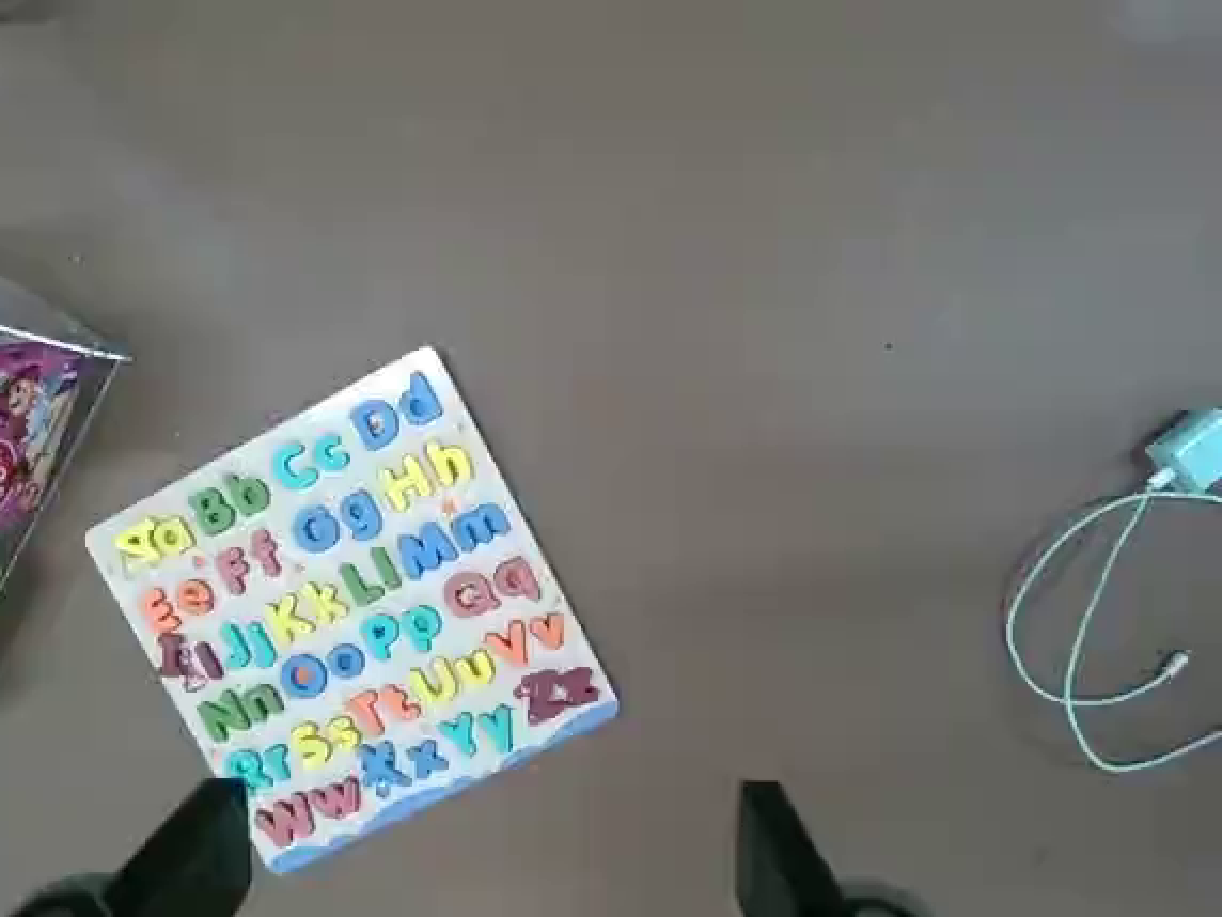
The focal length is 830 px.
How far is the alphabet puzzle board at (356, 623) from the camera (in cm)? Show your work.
Actual span ≈ 30.0 cm
Opposite edges: (256, 438), (450, 795)
Span in the image = √((450 - 256)² + (795 - 438)²) = 406 px
Distance = focal length · actual span / span in the image = 830 · 30.0 / 406 = 61.3 cm
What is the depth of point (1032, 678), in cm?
60.2
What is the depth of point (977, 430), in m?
0.584
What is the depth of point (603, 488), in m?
0.597
